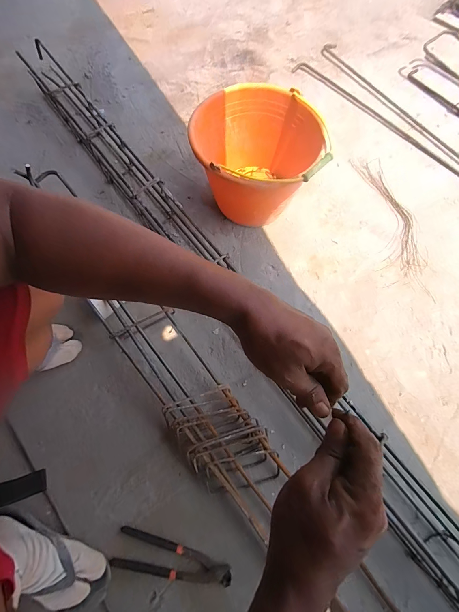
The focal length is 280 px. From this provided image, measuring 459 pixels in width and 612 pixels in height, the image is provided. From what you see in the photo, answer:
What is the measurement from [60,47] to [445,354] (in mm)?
1782

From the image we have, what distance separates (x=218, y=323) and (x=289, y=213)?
39.3 centimetres

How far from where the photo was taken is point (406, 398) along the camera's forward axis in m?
0.669

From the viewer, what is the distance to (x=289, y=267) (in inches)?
30.71

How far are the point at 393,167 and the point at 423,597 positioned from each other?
3.581ft

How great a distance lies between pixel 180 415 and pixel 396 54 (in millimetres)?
1509

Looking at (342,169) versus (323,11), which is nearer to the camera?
(342,169)

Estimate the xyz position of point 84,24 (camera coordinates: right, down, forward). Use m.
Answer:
(-0.623, -1.208, 1.215)

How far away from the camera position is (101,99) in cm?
105.1

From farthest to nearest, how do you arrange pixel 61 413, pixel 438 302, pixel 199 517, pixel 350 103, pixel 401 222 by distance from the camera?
pixel 350 103, pixel 401 222, pixel 438 302, pixel 61 413, pixel 199 517

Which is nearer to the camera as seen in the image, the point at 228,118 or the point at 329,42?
the point at 228,118

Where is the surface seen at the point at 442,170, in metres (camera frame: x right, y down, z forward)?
(0.680, -0.433, 0.902)

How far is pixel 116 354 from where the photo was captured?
0.698m

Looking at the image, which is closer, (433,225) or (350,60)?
(433,225)

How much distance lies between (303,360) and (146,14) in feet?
5.605

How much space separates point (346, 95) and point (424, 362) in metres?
0.965

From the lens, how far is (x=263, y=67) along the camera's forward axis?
1089 mm

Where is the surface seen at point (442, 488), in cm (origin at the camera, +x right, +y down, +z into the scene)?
(45.6, 39.0, 60.5)

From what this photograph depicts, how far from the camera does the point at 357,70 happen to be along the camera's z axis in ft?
3.531

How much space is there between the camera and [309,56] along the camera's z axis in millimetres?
1098

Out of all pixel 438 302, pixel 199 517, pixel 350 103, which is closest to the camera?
pixel 199 517

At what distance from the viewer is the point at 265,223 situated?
0.812 m

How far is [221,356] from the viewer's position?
27.66 inches
